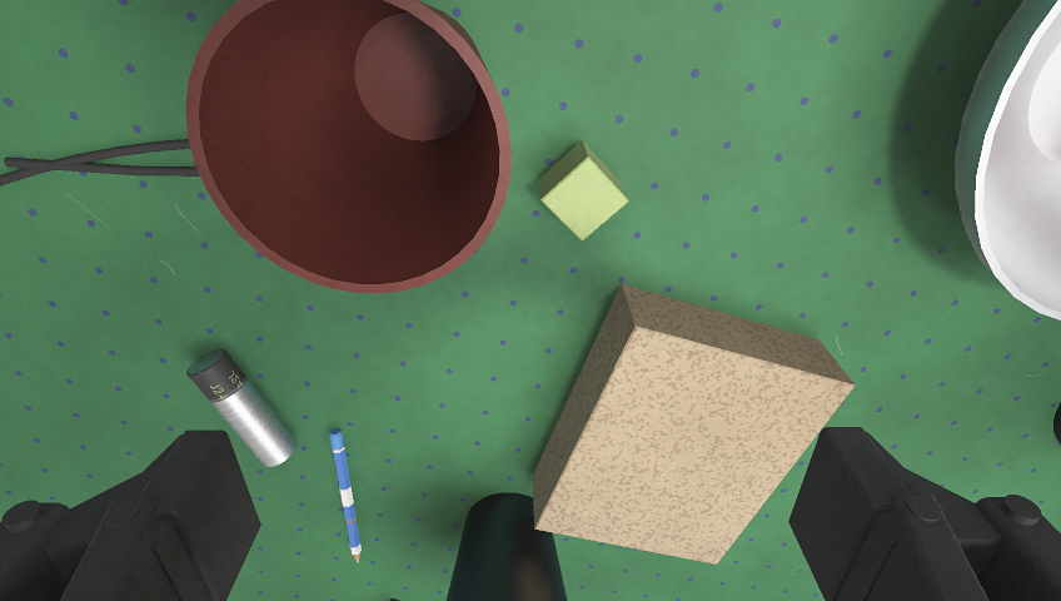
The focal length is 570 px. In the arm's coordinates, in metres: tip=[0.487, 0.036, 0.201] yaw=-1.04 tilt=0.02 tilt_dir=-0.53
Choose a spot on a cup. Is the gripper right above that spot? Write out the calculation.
Cup: at (349, 138)
Where the gripper would land: (519, 179)
Gap right in the image ≈ -0.065 m
Gap up in the image ≈ 0.028 m
Image right, in the arm's axes = (cos(yaw), sin(yaw)) = (cos(-1.04), sin(-1.04)) = (0.506, -0.862)
Image up, in the arm's axes = (-sin(yaw), cos(yaw)) = (0.862, 0.506)
Move = gap right × image right + gap up × image up = -0.065 × (0.506, -0.862) + 0.028 × (0.862, 0.506) = (-0.009, 0.070) m
New position = tip + move = (0.487, 0.036) + (-0.009, 0.070) = (0.478, 0.106) m
Length of the move = √((-0.009)² + 0.070²) = 0.071 m
Lined up (within 0.02 m)? 0.071 ≥ 0.02, so no
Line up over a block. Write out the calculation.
Block: at (582, 190)
Where the gripper would land: (519, 179)
Gap right in the image ≈ 0.026 m
Gap up in the image ≈ 0.005 m
Image right, in the arm's axes = (cos(yaw), sin(yaw)) = (cos(-1.04), sin(-1.04)) = (0.506, -0.862)
Image up, in the arm's axes = (-sin(yaw), cos(yaw)) = (0.862, 0.506)
Move = gap right × image right + gap up × image up = 0.026 × (0.506, -0.862) + 0.005 × (0.862, 0.506) = (0.017, -0.020) m
New position = tip + move = (0.487, 0.036) + (0.017, -0.020) = (0.504, 0.016) m
Length of the move = √(0.017² + (-0.020)²) = 0.026 m
Lined up before moving (within 0.02 m)? 0.026 ≥ 0.02, so no
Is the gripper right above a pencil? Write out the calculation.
Pencil: at (345, 491)
Where the gripper would land: (519, 179)
Gap right in the image ≈ -0.108 m
Gap up in the image ≈ -0.195 m
Image right, in the arm's axes = (cos(yaw), sin(yaw)) = (cos(-1.04), sin(-1.04)) = (0.506, -0.862)
Image up, in the arm's axes = (-sin(yaw), cos(yaw)) = (0.862, 0.506)
Move = gap right × image right + gap up × image up = -0.108 × (0.506, -0.862) + (-0.195) × (0.862, 0.506) = (-0.223, -0.006) m
New position = tip + move = (0.487, 0.036) + (-0.223, -0.006) = (0.264, 0.030) m
Length of the move = √((-0.223)² + (-0.006)²) = 0.223 m
Lined up (within 0.02 m)? 0.223 ≥ 0.02, so no
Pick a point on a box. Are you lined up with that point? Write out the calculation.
Box: at (681, 427)
Where the gripper would land: (519, 179)
Gap right in the image ≈ 0.080 m
Gap up in the image ≈ -0.115 m
Image right, in the arm's axes = (cos(yaw), sin(yaw)) = (cos(-1.04), sin(-1.04)) = (0.506, -0.862)
Image up, in the arm's axes = (-sin(yaw), cos(yaw)) = (0.862, 0.506)
Move = gap right × image right + gap up × image up = 0.080 × (0.506, -0.862) + (-0.115) × (0.862, 0.506) = (-0.059, -0.127) m
New position = tip + move = (0.487, 0.036) + (-0.059, -0.127) = (0.428, -0.091) m
Length of the move = √((-0.059)² + (-0.127)²) = 0.140 m
Lined up (within 0.02 m)? 0.140 ≥ 0.02, so no
